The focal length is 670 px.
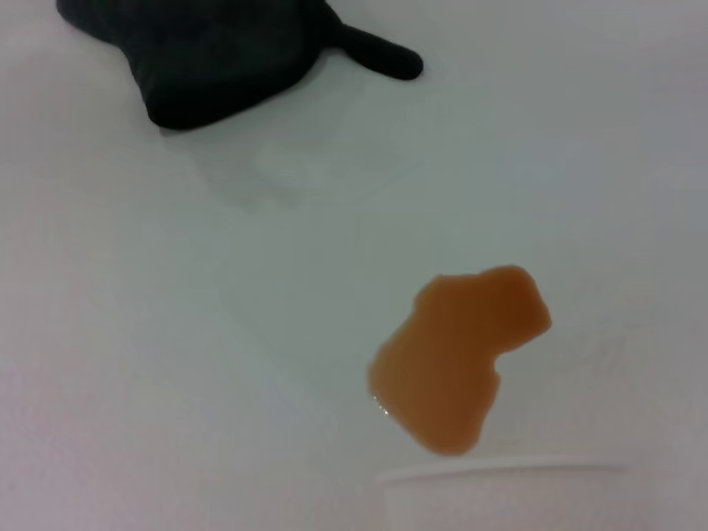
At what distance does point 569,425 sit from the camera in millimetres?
248

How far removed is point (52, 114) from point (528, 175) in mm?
212

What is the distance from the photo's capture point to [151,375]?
0.242 metres

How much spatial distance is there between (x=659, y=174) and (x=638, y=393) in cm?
11.1

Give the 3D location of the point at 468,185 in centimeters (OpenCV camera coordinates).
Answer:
(4.8, -3.7, 29.8)

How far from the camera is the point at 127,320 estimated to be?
9.89 inches

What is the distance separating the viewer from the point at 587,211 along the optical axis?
0.977ft

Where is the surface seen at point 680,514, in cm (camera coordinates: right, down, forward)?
(11.2, 8.7, 23.7)

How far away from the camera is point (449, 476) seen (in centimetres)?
23.5

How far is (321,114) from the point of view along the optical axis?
0.309 m

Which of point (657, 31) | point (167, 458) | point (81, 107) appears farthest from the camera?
point (657, 31)

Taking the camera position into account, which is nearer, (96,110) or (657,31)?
(96,110)

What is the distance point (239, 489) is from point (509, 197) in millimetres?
166

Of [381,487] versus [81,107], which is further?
[81,107]

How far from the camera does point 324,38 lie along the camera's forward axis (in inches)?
12.66

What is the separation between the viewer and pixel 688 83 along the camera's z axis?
1.126ft

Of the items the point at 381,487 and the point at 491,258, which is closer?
the point at 381,487

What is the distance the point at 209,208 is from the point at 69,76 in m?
0.096

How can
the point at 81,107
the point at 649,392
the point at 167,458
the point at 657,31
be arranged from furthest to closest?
the point at 657,31 → the point at 81,107 → the point at 649,392 → the point at 167,458

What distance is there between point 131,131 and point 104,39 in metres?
0.055

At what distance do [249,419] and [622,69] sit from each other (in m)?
0.255

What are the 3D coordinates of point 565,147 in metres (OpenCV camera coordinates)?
(0.095, -0.056, 0.314)

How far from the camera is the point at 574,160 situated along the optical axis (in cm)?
31.1
